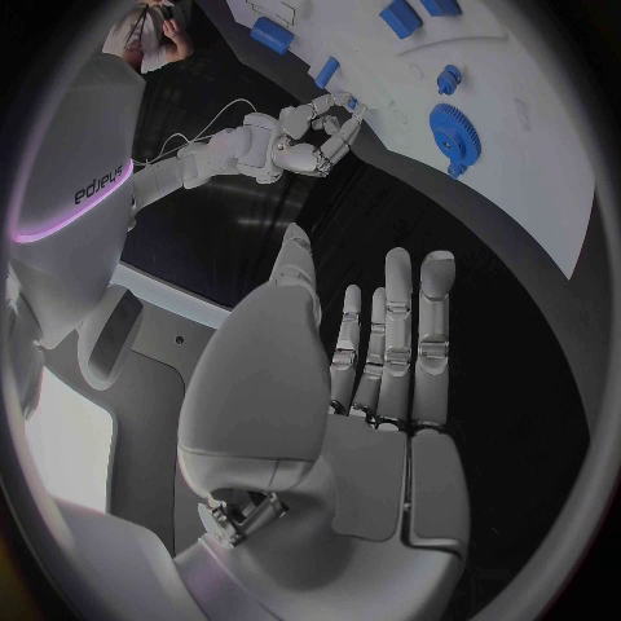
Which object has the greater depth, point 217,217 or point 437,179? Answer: point 217,217
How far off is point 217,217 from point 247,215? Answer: ~21.6 cm
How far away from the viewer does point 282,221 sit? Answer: ~122.4 cm
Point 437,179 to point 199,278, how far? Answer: ~156.9 cm
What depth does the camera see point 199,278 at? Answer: ~128.5 cm
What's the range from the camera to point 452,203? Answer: ~23.4 cm
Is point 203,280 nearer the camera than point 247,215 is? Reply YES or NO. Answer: NO
